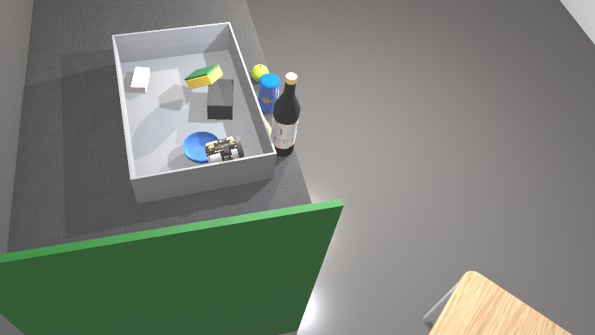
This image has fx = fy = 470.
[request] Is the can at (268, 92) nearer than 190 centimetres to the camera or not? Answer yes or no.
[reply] Yes
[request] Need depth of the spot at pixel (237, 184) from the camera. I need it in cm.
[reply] Maybe 137 centimetres.
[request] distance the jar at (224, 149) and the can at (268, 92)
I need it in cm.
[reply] Just about 28 centimetres.
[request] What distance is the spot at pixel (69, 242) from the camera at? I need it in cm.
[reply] Around 121 centimetres.
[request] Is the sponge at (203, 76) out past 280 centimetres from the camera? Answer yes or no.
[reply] No
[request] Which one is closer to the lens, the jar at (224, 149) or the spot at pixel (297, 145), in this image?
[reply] It's the jar at (224, 149).
